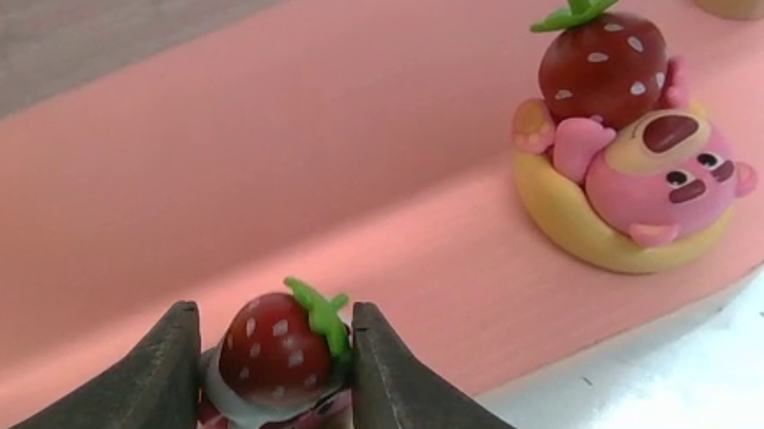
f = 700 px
### Is the width of the strawberry figurine at (279, 357) above 5cm?
[A] Yes [B] No
[B]

### Which is further off, the strawberry figurine at (279, 357) or the strawberry toy at (602, 71)?
[A] the strawberry toy [B] the strawberry figurine
[A]

### Please give distance of the strawberry figurine at (279, 357) from the strawberry toy at (602, 71).
[A] 10cm [B] 5cm
[A]

